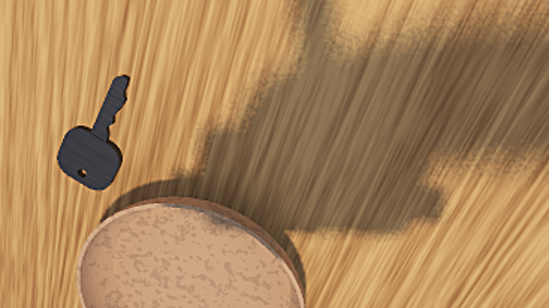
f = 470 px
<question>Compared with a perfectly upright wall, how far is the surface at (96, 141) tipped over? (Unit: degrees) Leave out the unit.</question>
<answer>87</answer>
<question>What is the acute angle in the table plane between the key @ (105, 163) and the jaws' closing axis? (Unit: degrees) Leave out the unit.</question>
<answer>58</answer>
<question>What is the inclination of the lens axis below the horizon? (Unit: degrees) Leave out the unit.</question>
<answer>65</answer>
